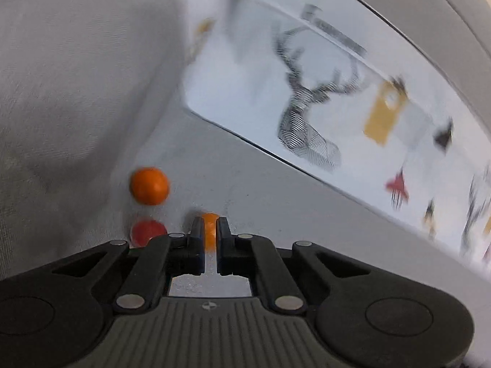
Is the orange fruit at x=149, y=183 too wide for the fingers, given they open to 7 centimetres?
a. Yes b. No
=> b
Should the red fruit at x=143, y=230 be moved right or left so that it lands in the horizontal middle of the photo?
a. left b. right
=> b
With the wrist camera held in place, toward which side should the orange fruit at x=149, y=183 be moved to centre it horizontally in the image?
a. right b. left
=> a
